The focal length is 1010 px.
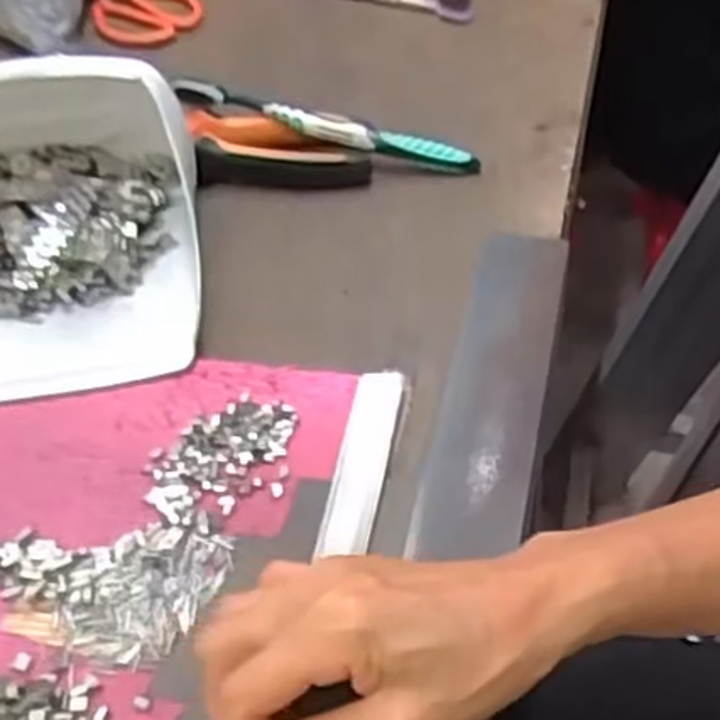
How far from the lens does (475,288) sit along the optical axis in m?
0.534

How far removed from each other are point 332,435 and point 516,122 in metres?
0.276

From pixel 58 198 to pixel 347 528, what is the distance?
252 mm

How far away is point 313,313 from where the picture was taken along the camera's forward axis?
54.3 cm

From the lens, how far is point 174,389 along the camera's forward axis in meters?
0.500

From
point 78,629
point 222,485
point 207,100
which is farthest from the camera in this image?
point 207,100

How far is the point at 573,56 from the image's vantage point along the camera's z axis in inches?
27.41

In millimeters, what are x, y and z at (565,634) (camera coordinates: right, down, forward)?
(70, 93, 328)

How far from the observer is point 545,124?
0.644 metres

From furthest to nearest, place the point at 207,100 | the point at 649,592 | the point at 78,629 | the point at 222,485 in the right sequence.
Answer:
the point at 207,100 → the point at 222,485 → the point at 78,629 → the point at 649,592

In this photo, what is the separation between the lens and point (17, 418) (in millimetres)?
497

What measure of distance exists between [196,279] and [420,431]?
15.6 cm

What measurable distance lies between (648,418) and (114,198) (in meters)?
0.694

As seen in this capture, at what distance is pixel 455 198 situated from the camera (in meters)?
0.598

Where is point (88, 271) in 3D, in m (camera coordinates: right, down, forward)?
(-0.137, -0.043, 0.550)

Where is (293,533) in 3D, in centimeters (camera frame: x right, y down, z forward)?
(-2.8, 7.6, 43.9)

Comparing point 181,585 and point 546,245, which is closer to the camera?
point 181,585

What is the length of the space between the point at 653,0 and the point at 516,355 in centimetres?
65.6

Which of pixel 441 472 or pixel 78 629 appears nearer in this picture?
pixel 78 629

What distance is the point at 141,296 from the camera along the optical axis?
0.547 metres

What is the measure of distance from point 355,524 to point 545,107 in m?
0.337

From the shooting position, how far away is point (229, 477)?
457 mm

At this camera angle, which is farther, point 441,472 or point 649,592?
point 441,472
